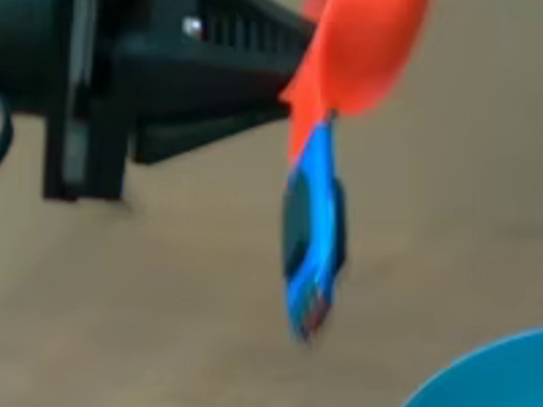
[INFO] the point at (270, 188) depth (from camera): 89.4cm
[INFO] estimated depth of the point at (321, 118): 23.9cm
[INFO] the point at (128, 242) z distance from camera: 109.1cm
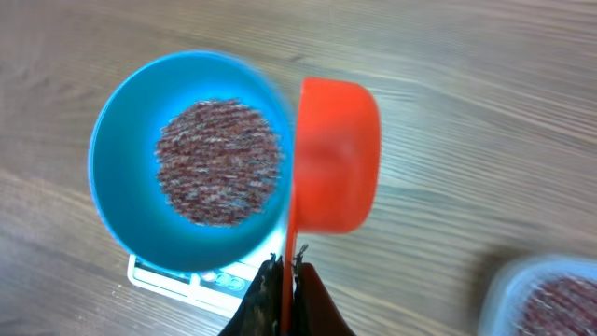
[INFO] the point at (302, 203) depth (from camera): 9.5cm
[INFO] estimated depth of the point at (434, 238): 29.8cm
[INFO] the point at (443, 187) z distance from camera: 29.9cm
